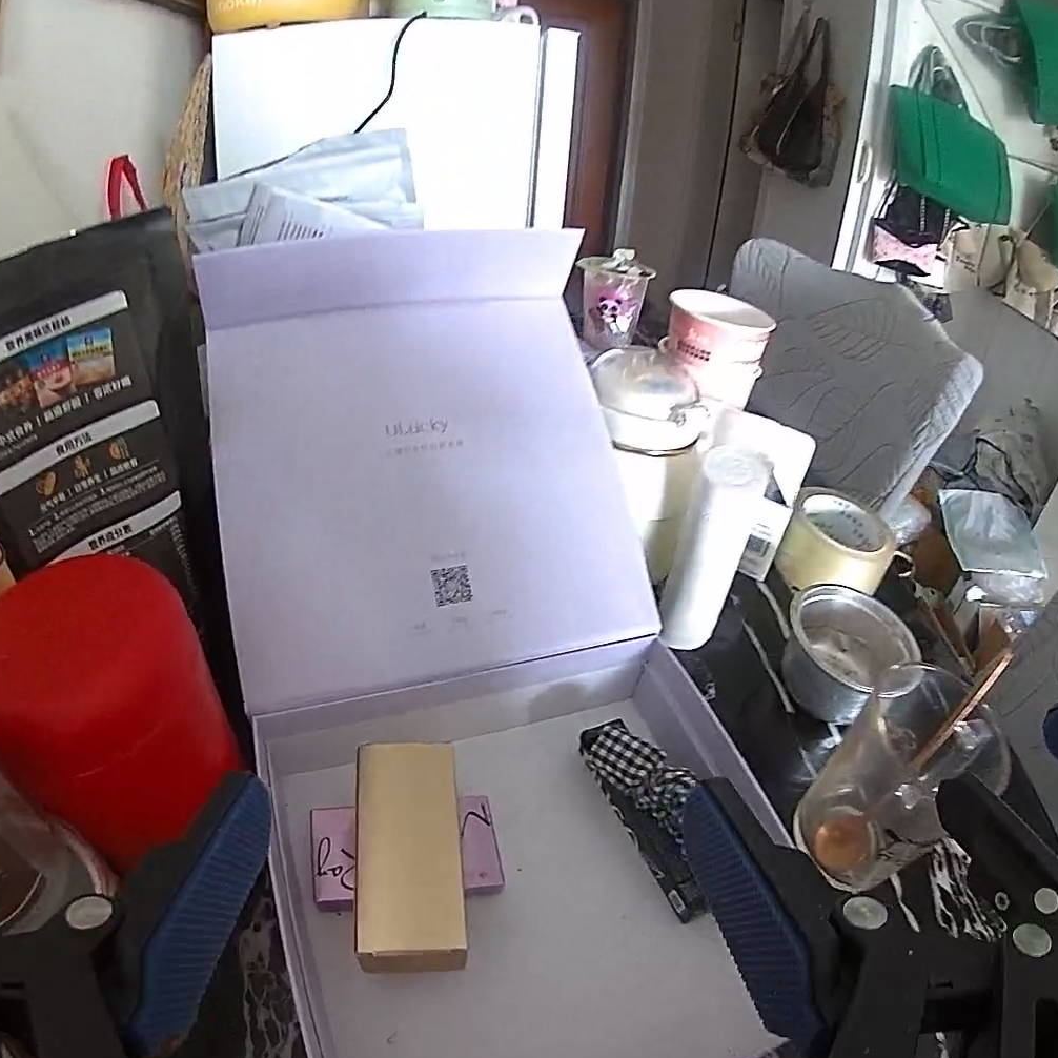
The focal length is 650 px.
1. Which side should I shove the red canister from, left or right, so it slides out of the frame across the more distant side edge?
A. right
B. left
B.
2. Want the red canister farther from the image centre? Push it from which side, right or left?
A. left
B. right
B.
